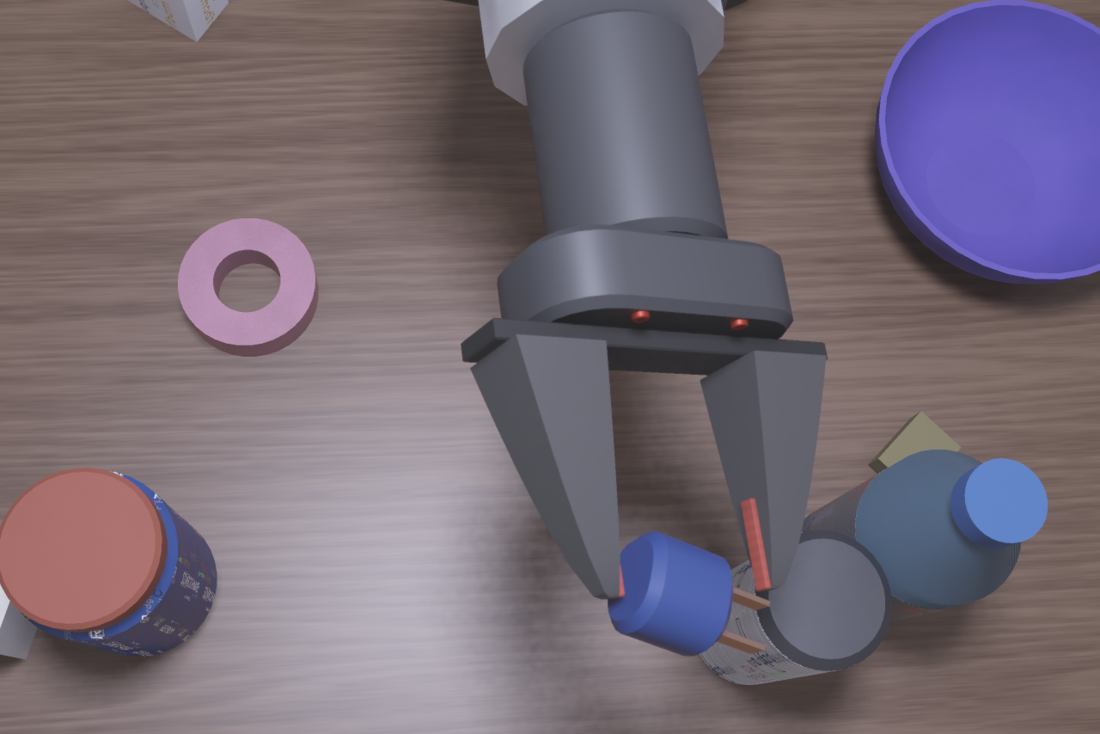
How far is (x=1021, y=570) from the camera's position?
0.64m

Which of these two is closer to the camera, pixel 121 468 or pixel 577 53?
pixel 577 53

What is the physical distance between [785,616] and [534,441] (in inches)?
7.34

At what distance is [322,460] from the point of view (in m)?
0.62

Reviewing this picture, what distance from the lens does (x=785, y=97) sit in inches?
27.39

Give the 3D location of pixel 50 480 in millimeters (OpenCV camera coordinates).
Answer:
(-187, 42, 485)

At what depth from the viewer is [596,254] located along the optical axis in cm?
34.4

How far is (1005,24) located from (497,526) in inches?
14.39

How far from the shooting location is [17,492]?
1.975ft

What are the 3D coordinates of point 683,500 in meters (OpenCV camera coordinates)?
(0.065, 0.065, 0.629)

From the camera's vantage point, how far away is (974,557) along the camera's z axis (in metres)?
0.47

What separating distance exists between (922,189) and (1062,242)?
2.99 inches

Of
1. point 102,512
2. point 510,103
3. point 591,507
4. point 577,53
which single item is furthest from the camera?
point 510,103

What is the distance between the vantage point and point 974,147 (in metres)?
0.69

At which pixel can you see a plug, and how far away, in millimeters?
(678, 596), 334 millimeters

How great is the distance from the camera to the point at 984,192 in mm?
686

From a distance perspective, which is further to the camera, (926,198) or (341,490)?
(926,198)

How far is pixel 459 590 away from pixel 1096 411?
13.28 inches
